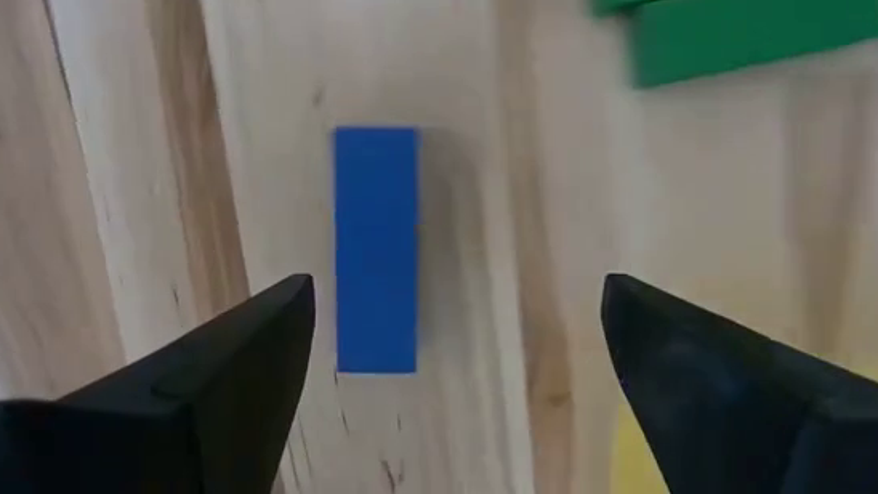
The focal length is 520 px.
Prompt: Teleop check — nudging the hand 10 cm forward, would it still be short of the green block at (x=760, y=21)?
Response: no

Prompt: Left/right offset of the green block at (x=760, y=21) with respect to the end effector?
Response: right 9 cm

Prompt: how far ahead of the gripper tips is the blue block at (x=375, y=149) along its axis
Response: 3 cm

